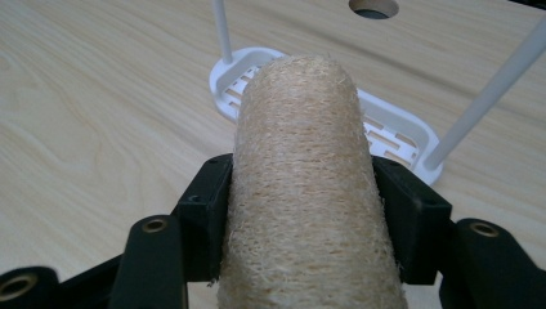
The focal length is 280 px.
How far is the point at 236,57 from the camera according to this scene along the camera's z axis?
0.702 ft

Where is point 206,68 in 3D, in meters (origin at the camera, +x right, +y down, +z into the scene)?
(-0.055, -0.071, 0.232)

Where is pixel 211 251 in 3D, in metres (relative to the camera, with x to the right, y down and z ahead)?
(-0.015, 0.024, 0.070)

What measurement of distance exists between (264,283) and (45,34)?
32.4 centimetres

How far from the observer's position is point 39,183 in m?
0.176

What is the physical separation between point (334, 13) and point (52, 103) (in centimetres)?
25.7

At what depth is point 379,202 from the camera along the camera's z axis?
81mm

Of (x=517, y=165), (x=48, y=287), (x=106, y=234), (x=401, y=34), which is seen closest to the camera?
(x=48, y=287)

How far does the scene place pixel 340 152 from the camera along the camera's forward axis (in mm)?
78

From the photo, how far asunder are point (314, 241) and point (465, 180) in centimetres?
15.6

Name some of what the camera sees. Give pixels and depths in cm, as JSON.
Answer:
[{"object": "tan loofah roll", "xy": [303, 193], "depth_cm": 6.9}, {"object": "white rack", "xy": [412, 131], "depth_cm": 18.5}]

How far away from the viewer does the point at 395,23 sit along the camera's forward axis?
26.2cm

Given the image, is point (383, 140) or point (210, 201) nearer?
point (210, 201)

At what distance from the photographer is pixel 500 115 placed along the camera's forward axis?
0.201 metres

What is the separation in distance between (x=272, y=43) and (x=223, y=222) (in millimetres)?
209

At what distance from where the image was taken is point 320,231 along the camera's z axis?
6.4 cm

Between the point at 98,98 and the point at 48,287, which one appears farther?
the point at 98,98

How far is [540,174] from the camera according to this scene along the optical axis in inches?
6.89
